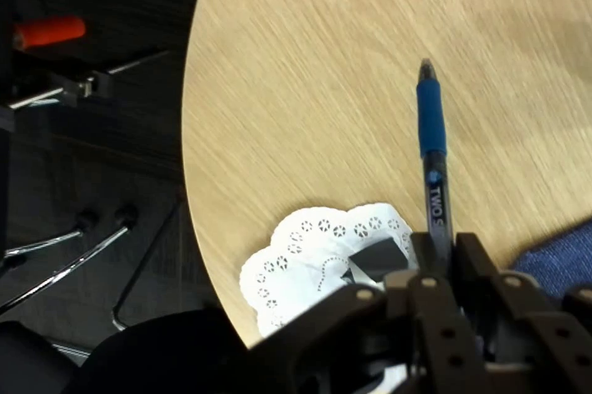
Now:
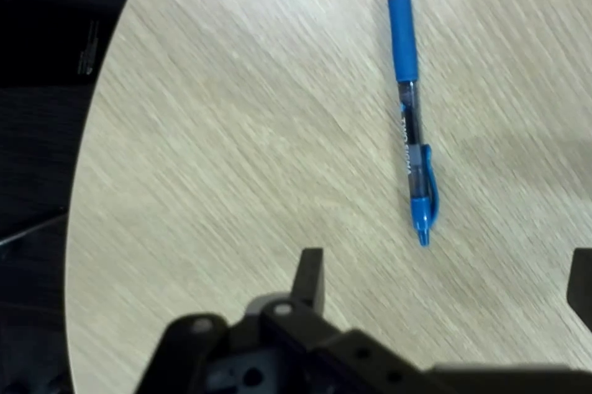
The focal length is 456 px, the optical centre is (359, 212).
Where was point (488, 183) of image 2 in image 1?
[492, 49]
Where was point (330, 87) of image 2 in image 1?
out of view
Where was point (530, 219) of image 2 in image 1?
[519, 79]
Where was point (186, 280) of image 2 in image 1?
[267, 103]
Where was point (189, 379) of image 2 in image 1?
on the gripper
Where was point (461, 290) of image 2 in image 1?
[462, 129]
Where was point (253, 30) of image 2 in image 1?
out of view
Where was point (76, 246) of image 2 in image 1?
[191, 69]
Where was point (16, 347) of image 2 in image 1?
[86, 180]
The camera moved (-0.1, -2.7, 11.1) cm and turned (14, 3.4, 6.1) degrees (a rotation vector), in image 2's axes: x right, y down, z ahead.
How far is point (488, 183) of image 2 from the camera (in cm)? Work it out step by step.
In image 1: (492, 49)
Lens distortion: small
Without the rotation = (492, 49) rotated by (-14, -3.4, -6.1) degrees = (445, 157)
Shift in x = 445 - 488 = -43 px
Pixels from centre = 445 - 359 = 86 px
Depth = (focal length × move right - pixels from centre × move ahead) / shift = (456 × (-0.1) - 86 × 11.1) / (-43) = (-45.6 - 954.6) / (-43) = -1000.2 / (-43) = 23.3 cm
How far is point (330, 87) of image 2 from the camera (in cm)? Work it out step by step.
In image 1: out of view, so can't triangulate
Estimated depth ≈ 22.7 cm
